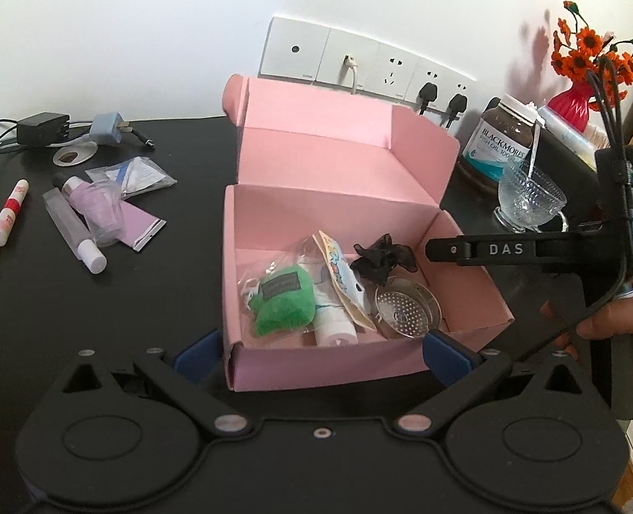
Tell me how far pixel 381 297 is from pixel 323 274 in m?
0.05

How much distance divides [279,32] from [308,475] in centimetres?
45.9

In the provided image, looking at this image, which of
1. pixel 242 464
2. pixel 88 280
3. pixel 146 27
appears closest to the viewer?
pixel 242 464

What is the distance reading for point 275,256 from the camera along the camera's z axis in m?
0.24

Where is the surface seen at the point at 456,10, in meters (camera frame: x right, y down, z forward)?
(0.240, -0.430, 0.381)

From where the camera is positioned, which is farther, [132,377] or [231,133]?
[231,133]

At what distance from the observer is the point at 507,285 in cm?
30.4

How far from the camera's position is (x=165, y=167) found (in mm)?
287

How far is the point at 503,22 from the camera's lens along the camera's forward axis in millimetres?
408

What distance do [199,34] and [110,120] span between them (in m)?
0.16

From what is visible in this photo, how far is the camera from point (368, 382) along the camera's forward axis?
187mm

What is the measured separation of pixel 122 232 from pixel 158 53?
0.28 metres

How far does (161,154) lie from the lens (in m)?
0.30

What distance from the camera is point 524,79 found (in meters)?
0.53

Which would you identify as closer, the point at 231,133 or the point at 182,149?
the point at 182,149

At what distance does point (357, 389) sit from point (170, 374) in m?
0.13

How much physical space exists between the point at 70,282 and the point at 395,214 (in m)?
0.25

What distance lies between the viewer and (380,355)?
0.15 metres

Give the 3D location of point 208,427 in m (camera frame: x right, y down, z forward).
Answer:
(-0.023, 0.036, 0.057)

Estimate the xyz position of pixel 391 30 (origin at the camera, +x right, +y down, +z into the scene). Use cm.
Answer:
(11.6, -35.8, 39.1)

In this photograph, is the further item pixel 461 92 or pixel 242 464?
pixel 461 92

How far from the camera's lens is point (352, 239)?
0.25 metres

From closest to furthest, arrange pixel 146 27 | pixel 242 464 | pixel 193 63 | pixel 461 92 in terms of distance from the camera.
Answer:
pixel 242 464
pixel 146 27
pixel 193 63
pixel 461 92
